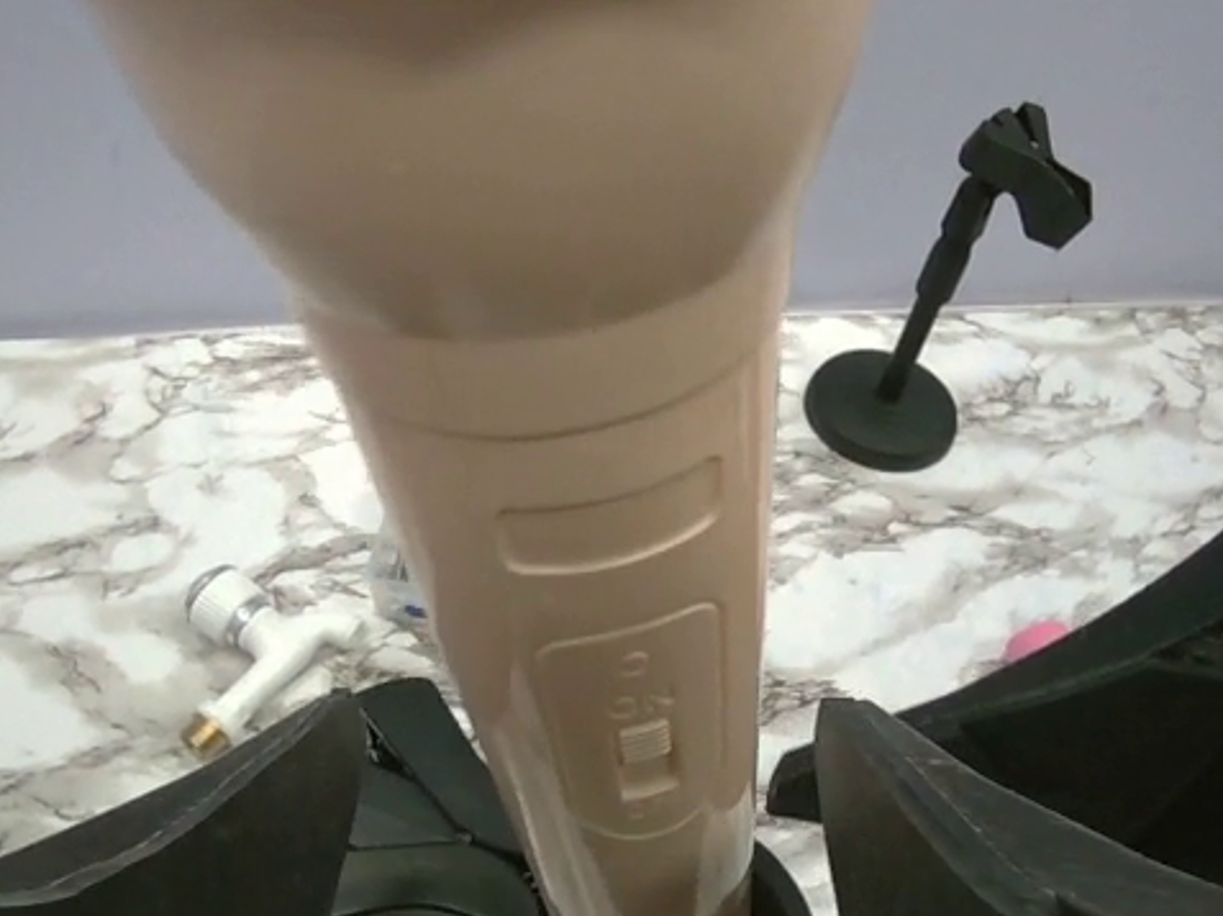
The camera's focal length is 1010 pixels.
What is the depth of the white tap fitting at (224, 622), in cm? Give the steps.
True size ~ 7.2 cm
Edge pixels: (194, 585), (280, 690)
Apparent size = sqrt((280 - 194)**2 + (690 - 585)**2) = 136 px
Distance from the camera = focal length * true size / apparent size = 1010 * 7.2 / 136 = 53.5 cm
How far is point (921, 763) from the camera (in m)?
0.113
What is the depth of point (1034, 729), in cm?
19.0
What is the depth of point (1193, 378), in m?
0.792
